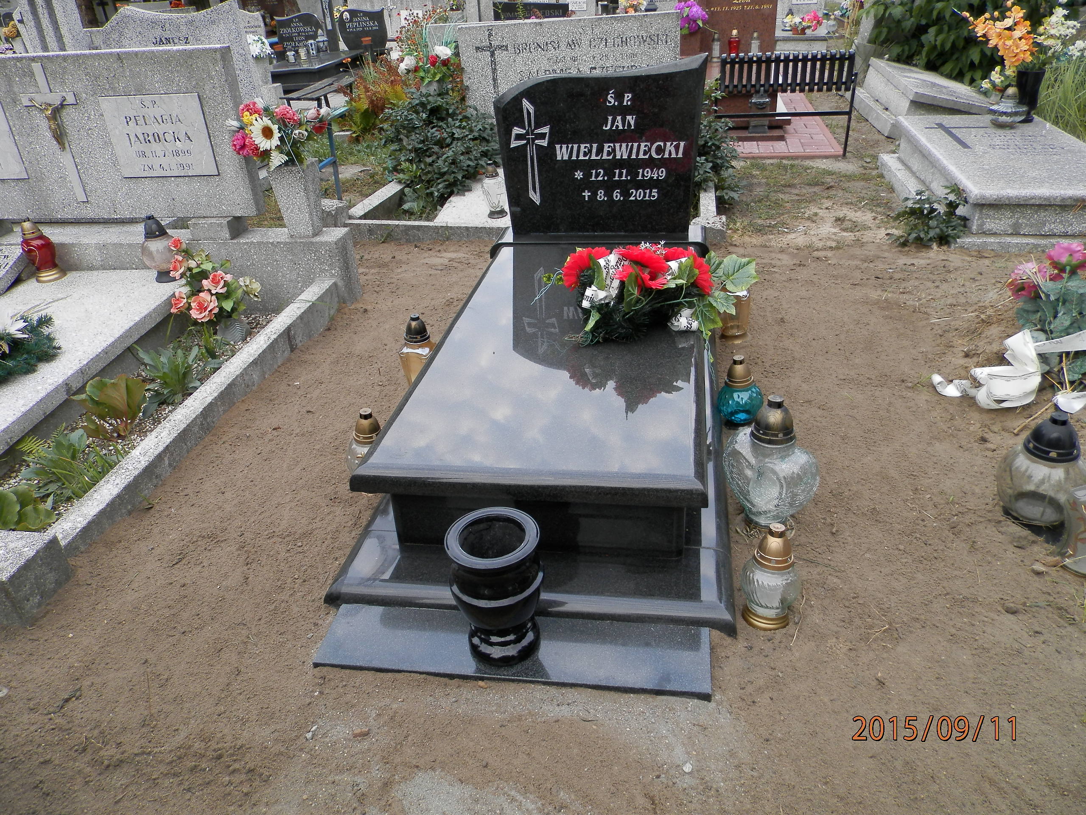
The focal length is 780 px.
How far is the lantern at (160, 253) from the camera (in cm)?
324.4
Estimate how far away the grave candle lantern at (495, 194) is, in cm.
485.4
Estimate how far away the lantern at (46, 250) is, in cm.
332.5
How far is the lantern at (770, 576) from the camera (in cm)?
172.9
